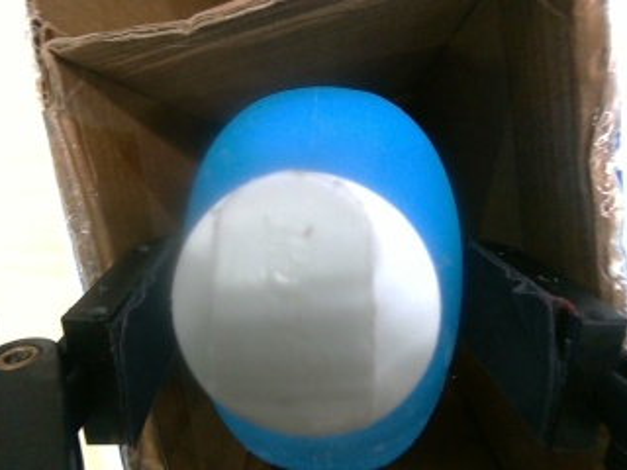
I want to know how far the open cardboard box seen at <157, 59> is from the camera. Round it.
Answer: Roughly 9 cm.
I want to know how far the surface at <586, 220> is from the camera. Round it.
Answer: Roughly 8 cm.
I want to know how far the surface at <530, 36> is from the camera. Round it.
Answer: Roughly 9 cm.
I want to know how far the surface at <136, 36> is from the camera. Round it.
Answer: Roughly 8 cm.
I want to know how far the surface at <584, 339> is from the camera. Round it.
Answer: Roughly 6 cm.
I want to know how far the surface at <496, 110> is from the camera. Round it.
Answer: Roughly 11 cm.
